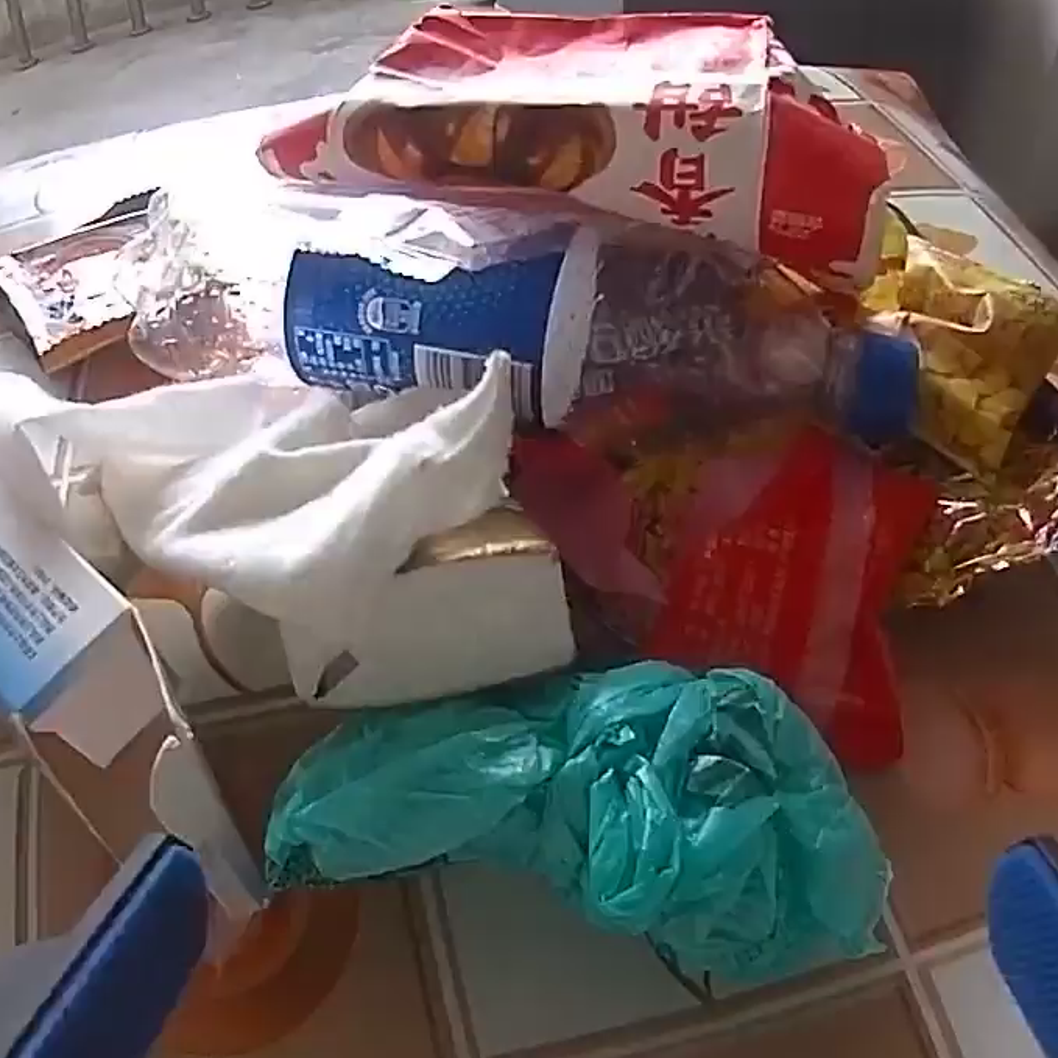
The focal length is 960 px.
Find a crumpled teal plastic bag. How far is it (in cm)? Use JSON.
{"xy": [631, 801], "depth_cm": 16.9}
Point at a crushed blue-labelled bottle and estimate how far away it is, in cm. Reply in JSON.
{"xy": [569, 324], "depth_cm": 25.0}
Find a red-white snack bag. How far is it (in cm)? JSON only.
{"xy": [586, 122], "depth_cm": 21.7}
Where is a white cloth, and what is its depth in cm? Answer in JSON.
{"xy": [337, 488], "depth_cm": 17.8}
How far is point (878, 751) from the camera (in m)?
0.221
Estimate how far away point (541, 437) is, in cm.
26.7
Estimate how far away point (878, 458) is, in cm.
25.7
